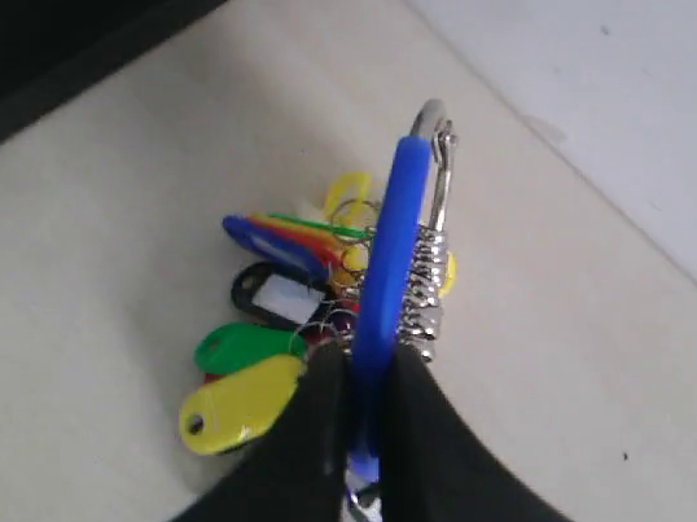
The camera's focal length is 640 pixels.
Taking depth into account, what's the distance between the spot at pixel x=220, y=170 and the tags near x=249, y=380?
9.1cm
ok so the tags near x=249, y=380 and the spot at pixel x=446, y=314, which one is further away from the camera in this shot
the spot at pixel x=446, y=314
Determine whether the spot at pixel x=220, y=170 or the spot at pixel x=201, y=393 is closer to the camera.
the spot at pixel x=201, y=393
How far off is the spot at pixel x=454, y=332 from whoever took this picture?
25.9cm
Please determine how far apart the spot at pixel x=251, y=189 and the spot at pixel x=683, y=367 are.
19.7cm
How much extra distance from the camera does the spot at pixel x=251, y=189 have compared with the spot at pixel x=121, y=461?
3.8cm
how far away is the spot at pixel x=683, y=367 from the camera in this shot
27.3cm
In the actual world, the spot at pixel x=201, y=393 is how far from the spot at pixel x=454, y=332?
10.1cm
